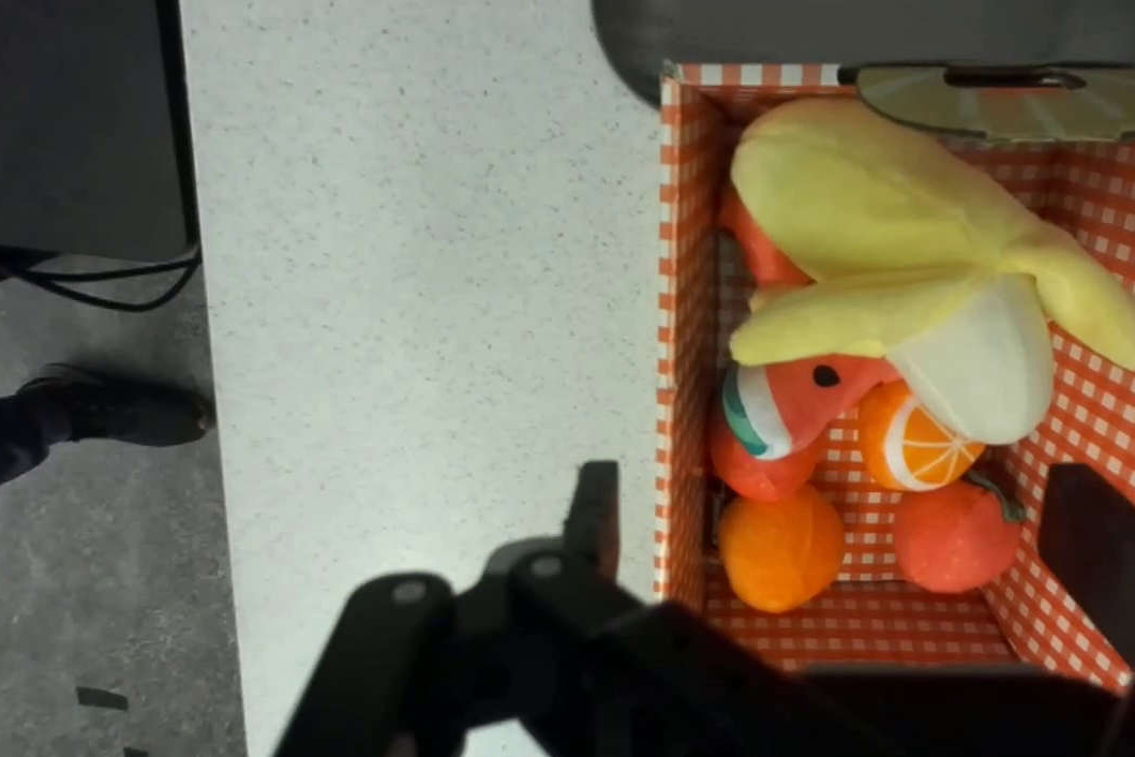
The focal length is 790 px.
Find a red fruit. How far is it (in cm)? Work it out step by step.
Position in the image: (955, 527)
Edges: (896, 552), (1018, 522)
Size in pixels = sqrt((1018 - 896)^2 + (552 - 522)^2) = 126 px
True size: about 5.1 cm
Depth = focal length * true size / size in pixels = 790 * 5.1 / 126 = 32.0 cm
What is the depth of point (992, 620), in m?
0.364
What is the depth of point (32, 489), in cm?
125.2
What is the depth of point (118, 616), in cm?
134.4
